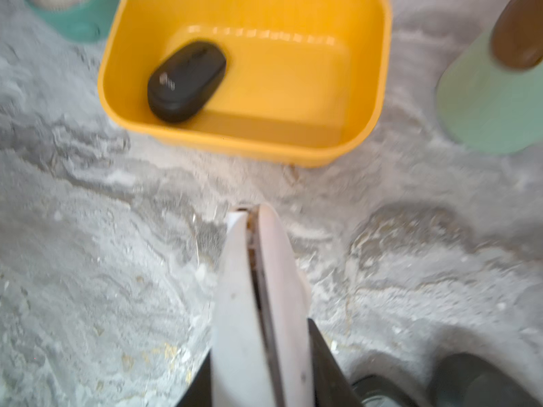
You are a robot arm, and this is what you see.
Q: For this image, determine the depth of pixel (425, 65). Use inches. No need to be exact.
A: 10 in from the camera.
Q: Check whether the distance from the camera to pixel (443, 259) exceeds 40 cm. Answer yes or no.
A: No.
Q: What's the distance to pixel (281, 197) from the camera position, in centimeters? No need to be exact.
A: The camera is 24 cm from pixel (281, 197).
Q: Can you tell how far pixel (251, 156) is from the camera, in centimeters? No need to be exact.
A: That's 24 cm.
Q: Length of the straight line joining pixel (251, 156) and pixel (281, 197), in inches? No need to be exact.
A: Just about 2 in.
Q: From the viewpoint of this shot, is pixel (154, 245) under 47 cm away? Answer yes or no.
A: Yes.
